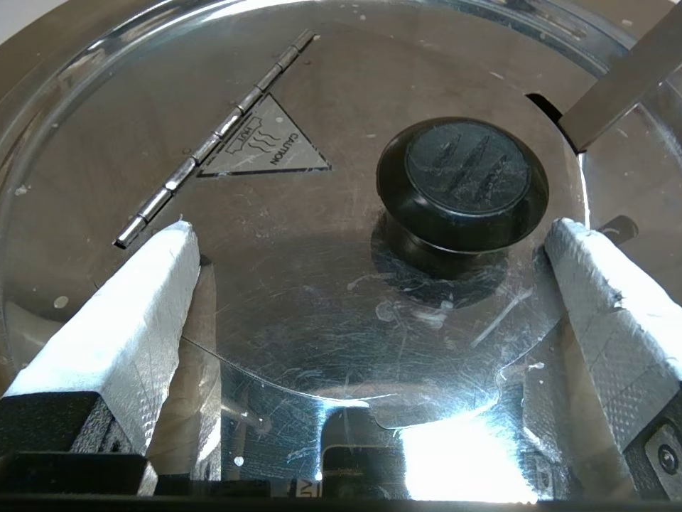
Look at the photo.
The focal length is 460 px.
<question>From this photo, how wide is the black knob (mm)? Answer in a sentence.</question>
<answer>It's about 43 millimeters across.</answer>
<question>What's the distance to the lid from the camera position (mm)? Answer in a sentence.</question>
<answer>It's 123 millimeters away.</answer>
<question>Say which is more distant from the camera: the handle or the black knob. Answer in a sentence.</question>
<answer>The handle is deeper.</answer>
